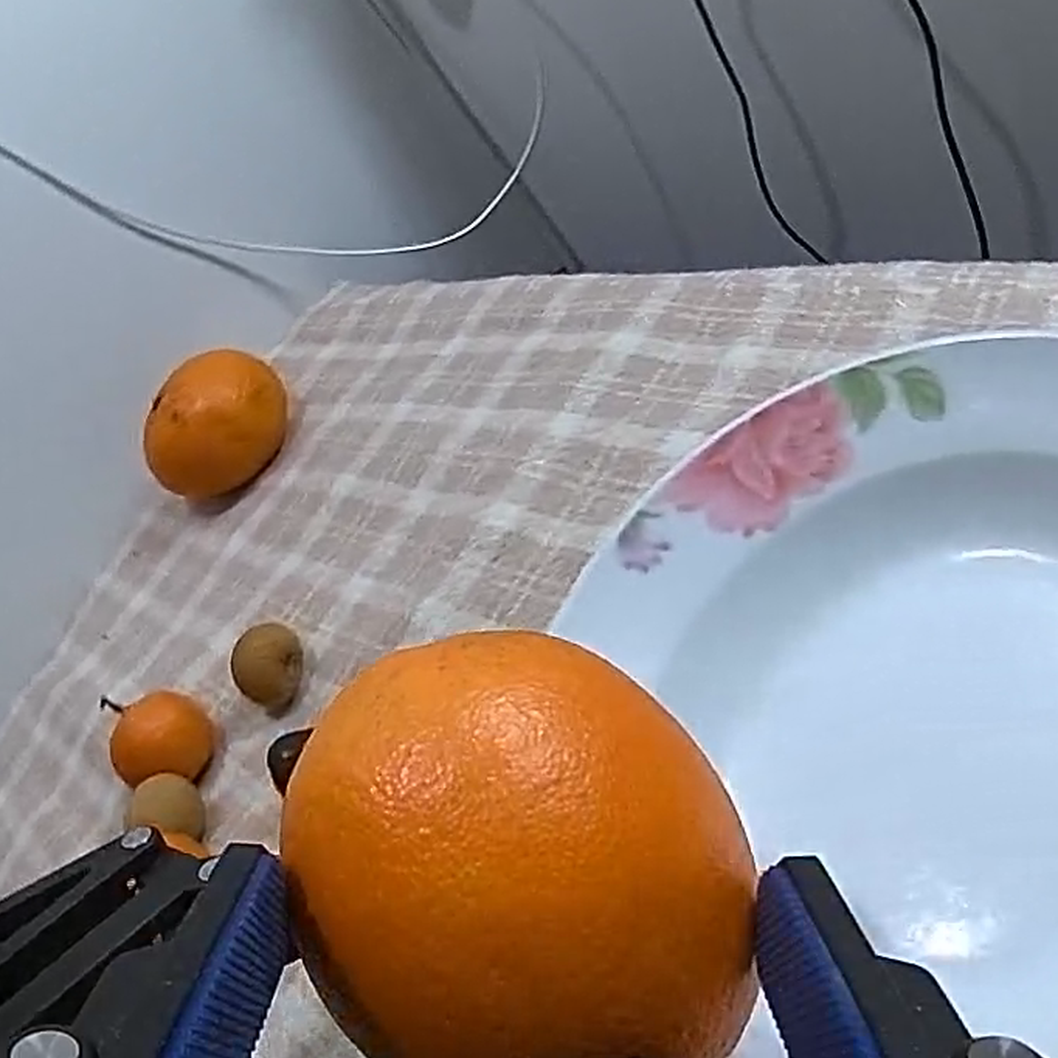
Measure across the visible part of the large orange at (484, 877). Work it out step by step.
Physical size ≈ 5.7 cm
Edge pixels: (295, 922), (737, 819)
Size in the image = sqrt((737 - 295)^2 + (922 - 819)^2) = 454 px
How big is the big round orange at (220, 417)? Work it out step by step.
Physical size ≈ 7.2 cm
Edge pixels: (158, 480), (271, 367)
Size in the image = sqrt((271 - 158)^2 + (480 - 367)^2) = 160 px
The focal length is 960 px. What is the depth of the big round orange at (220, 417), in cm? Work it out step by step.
Depth = focal length * physical size / size in the image = 960 * 7.2 / 160 = 43.2 cm
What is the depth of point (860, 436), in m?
0.203
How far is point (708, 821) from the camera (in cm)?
11.4
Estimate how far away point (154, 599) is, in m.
0.412
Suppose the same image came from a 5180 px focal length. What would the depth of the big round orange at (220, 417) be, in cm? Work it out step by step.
Depth = focal length * physical size / size in the image = 5180 * 7.2 / 160 = 233.1 cm
